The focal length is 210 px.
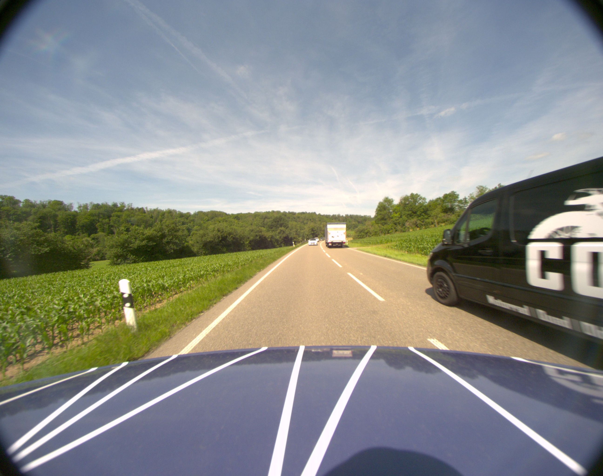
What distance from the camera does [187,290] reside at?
29.8 ft

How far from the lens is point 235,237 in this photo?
236 feet

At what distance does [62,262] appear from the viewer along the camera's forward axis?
3558 centimetres

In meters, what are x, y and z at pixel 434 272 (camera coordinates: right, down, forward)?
(5.87, 1.41, 9.44)

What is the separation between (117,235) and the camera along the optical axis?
4525 centimetres

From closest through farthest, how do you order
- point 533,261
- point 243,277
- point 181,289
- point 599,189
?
point 599,189
point 533,261
point 243,277
point 181,289

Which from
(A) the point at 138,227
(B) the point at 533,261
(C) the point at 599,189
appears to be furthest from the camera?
(A) the point at 138,227

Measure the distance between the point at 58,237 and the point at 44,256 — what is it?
12.1 feet

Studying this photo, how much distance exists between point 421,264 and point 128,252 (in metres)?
55.6

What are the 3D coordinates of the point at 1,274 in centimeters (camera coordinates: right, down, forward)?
(-4259, 485, 2997)

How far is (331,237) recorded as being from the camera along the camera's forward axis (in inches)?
1122

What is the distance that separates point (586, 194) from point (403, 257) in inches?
508

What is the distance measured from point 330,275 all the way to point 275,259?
710 cm

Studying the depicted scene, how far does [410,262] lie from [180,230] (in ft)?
180

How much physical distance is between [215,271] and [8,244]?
39639mm

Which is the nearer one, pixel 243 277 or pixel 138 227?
pixel 243 277

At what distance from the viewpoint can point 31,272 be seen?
32.4m

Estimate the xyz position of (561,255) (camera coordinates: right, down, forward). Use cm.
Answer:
(312, 19, 255)

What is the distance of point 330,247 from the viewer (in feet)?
102

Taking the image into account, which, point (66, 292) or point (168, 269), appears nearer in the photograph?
point (66, 292)

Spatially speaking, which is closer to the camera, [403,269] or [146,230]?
[403,269]

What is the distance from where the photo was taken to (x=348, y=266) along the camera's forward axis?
11.9 metres

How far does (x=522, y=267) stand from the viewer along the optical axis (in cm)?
285
